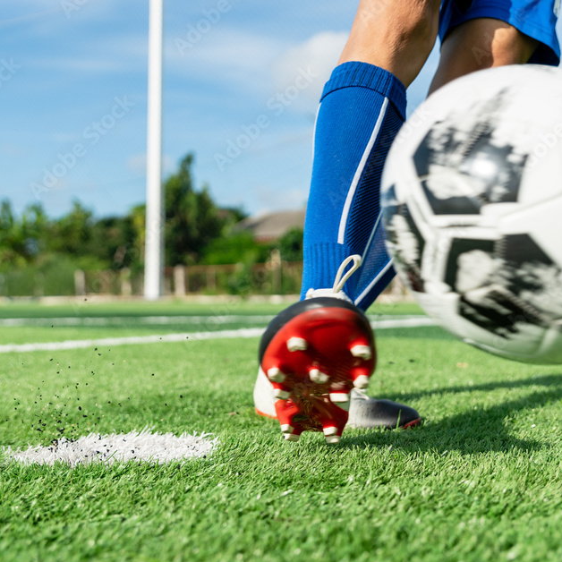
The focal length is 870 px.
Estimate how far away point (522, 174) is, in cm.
67.6
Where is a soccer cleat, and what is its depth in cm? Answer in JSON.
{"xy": [323, 369], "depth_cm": 77.0}
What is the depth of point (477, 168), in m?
0.687
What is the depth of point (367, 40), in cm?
93.7
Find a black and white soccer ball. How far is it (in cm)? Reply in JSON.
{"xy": [537, 213], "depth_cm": 67.2}
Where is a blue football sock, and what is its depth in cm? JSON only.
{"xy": [352, 180], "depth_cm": 92.1}
